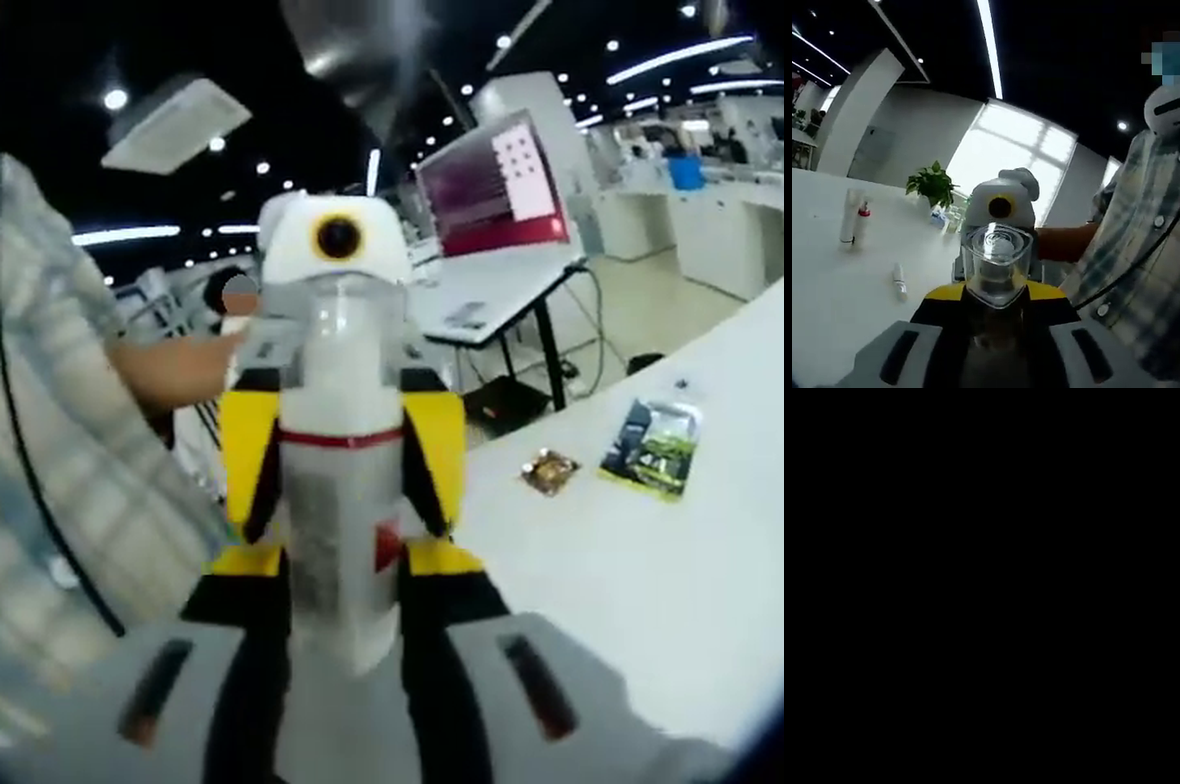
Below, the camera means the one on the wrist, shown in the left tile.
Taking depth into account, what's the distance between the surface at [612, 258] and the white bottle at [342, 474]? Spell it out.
four hundred six centimetres

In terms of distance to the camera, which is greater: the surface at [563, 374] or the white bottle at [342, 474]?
the surface at [563, 374]

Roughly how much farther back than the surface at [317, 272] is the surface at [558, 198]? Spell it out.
twenty-four centimetres

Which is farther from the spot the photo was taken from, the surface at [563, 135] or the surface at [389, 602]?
the surface at [563, 135]

